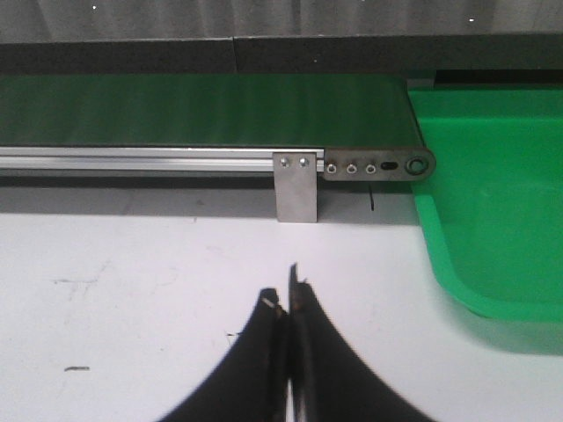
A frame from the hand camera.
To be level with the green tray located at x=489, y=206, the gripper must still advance 25 centimetres.
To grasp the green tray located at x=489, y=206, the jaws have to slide right.
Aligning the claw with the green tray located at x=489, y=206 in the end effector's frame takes 17 centimetres to the right and 6 centimetres down.
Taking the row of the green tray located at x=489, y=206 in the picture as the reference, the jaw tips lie below it.
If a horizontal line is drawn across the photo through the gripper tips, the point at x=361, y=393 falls below it.
